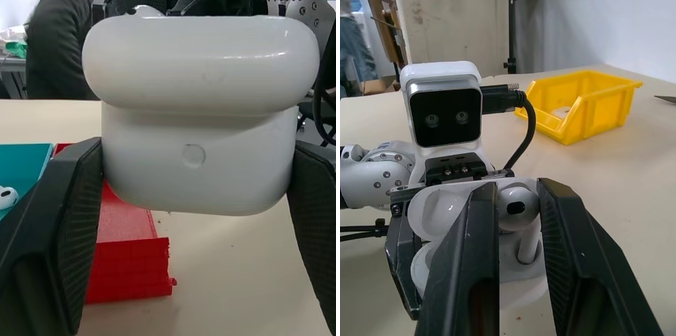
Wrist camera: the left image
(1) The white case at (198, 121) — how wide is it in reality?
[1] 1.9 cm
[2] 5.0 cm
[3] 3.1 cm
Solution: [2] 5.0 cm
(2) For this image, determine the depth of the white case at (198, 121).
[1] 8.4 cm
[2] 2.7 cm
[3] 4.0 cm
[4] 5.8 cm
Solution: [1] 8.4 cm
